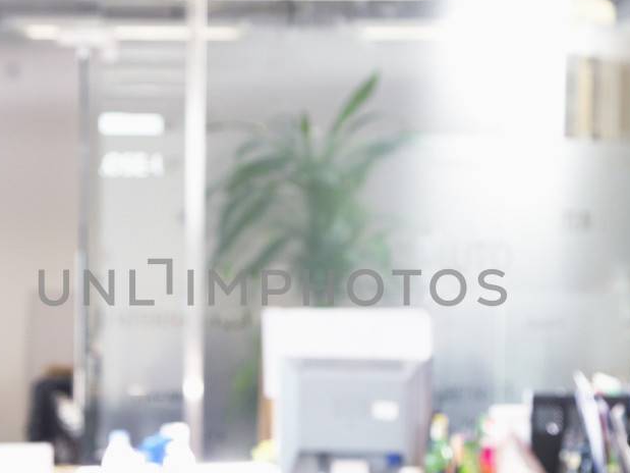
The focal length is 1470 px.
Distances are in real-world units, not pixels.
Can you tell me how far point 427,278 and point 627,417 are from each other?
10.8 feet

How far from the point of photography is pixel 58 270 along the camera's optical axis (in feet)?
34.2

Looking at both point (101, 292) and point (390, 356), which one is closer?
point (390, 356)

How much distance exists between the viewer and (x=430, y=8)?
7.54 m

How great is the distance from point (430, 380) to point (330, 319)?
1.26 feet

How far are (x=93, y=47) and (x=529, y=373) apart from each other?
3256 millimetres

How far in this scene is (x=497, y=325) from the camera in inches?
295

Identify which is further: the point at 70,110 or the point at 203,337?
the point at 70,110

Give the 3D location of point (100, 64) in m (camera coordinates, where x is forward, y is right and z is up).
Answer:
(7.68, -1.12, 0.90)

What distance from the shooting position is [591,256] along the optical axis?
7.52 m

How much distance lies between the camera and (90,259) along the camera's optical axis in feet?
24.5

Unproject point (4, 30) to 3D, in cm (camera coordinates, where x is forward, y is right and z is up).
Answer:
(1067, -226, 150)

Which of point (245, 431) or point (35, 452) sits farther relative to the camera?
point (245, 431)

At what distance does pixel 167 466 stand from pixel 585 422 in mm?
1347

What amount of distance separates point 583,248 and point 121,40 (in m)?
2.58

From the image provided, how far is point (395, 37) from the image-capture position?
7517mm

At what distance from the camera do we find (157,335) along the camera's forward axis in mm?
7532

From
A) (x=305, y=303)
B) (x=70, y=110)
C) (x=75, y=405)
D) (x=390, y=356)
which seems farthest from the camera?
(x=70, y=110)

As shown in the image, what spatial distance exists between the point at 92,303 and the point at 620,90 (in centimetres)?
292

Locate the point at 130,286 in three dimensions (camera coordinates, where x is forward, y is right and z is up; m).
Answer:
(7.45, -0.94, -0.26)

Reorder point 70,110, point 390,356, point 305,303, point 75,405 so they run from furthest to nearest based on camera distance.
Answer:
1. point 70,110
2. point 75,405
3. point 305,303
4. point 390,356

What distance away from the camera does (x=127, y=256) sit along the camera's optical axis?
743cm

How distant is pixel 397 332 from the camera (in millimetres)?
4523
